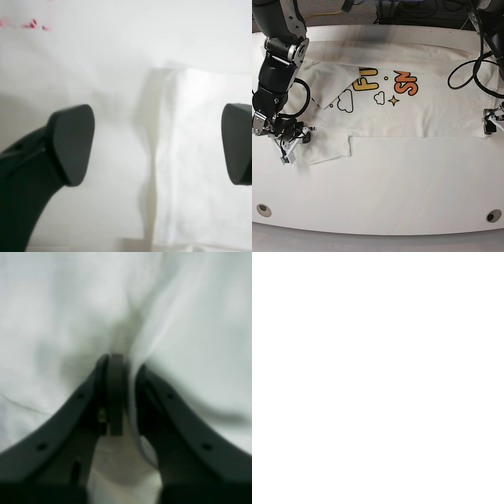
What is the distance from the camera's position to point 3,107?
210 mm

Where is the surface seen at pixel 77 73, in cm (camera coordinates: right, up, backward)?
(-4.5, 5.1, -19.8)

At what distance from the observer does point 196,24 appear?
0.584ft

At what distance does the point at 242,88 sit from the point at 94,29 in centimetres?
15.7

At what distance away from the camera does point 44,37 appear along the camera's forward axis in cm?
20.4

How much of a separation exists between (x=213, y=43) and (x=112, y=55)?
0.330 ft

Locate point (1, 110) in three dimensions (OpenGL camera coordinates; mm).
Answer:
(-118, 15, -210)

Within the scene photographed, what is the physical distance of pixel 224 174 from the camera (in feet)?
0.564

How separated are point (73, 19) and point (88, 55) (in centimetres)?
3.8

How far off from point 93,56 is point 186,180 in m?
0.152

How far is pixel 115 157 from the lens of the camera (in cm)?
19.4

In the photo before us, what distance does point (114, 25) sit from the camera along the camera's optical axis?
19.1cm

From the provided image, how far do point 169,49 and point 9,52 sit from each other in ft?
0.513

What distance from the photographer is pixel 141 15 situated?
0.187 m

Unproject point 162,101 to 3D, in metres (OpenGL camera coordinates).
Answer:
(0.036, 0.024, -0.181)

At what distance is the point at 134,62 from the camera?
0.188 m

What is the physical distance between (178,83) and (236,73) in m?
0.059

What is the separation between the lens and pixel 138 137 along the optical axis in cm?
18.8
